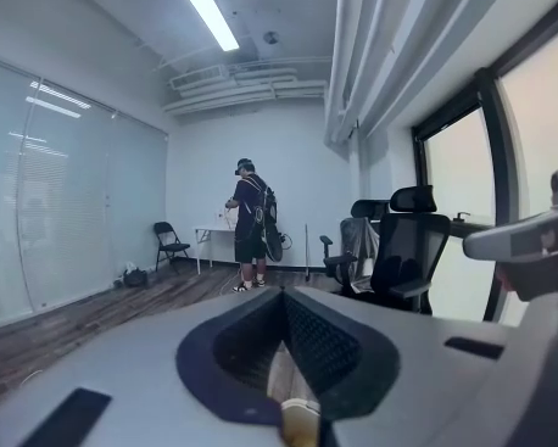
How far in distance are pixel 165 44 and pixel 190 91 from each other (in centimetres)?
81.7

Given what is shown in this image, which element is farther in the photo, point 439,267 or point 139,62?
point 139,62

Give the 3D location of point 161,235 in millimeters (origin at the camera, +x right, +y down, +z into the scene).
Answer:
(-1986, 256, 2836)

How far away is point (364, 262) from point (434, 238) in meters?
0.673

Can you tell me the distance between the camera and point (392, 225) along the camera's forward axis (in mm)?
1162

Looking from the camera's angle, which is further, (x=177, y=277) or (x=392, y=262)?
(x=177, y=277)

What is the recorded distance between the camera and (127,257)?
2.216m

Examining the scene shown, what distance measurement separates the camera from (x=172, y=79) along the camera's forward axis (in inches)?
77.12

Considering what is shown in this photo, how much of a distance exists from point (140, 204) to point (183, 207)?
2.424ft

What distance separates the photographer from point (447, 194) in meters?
1.136

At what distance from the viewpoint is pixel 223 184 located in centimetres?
287.5

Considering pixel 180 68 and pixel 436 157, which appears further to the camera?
pixel 180 68

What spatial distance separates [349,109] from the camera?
1480 millimetres

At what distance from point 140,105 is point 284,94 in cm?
221.9

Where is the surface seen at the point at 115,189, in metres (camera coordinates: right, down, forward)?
(-2.197, -0.379, 1.948)

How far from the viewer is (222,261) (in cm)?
309.1

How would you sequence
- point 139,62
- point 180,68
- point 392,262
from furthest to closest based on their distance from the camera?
point 180,68
point 139,62
point 392,262

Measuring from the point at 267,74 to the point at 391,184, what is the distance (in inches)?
87.65

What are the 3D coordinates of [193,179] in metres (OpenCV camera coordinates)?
(-1.489, -0.728, 2.930)

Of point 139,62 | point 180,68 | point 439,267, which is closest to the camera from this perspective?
point 439,267

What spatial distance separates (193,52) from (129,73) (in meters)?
1.067

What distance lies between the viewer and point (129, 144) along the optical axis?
6.703 feet

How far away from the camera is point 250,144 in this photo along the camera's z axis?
273.8 cm
